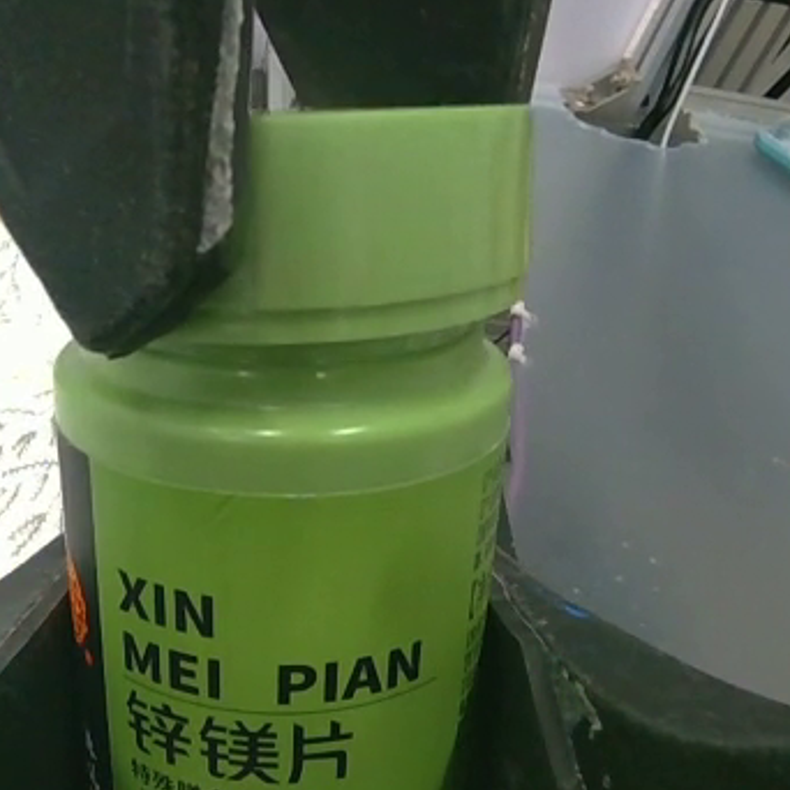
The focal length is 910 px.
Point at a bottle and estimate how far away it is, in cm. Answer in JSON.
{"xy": [285, 472], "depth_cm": 7.8}
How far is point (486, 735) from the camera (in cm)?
10.7
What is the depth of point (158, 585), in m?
0.085
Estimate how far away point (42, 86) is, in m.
0.066
